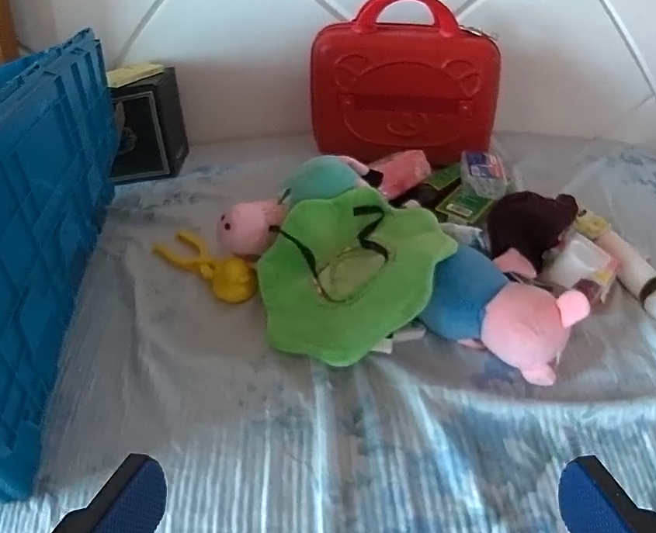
**distance camera the point at (43, 351)
I need it in centimeters. Roughly is fine. Digits only.**
42

**Where along the depth axis is the point at (500, 193), counting from the camera? I need it in centimeters. Roughly is fine. Digits only.**
58

**What distance is the point at (192, 393) from the camera at? I need it in centimeters. Roughly is fine. Digits only.**
44

